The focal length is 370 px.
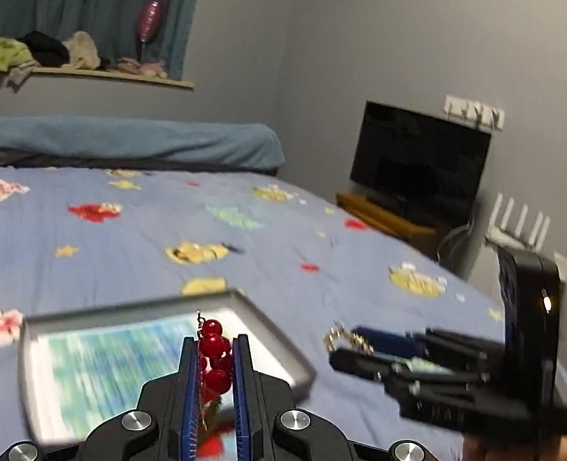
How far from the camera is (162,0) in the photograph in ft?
7.706

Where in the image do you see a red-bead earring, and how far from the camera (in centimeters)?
[216,361], 12.2 centimeters

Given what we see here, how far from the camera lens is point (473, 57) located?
1.564 meters

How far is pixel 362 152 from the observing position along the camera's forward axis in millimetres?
1912

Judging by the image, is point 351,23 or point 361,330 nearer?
point 361,330

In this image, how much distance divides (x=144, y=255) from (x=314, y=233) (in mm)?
450

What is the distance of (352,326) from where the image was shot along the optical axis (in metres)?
0.562

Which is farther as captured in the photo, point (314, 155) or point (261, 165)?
point (314, 155)

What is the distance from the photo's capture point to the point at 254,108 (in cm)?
271.0

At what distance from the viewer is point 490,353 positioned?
23.7 cm

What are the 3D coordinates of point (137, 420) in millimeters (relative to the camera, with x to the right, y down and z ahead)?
(-31, 43, 71)

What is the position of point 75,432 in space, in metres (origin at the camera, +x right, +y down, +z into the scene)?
(-0.186, 0.186, 0.265)

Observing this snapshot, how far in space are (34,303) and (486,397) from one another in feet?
1.715

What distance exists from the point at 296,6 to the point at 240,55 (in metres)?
0.640

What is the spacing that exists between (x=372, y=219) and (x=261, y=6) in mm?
1842

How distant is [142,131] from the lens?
120.0cm

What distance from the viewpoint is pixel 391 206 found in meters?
1.798

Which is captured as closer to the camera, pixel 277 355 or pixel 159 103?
pixel 277 355
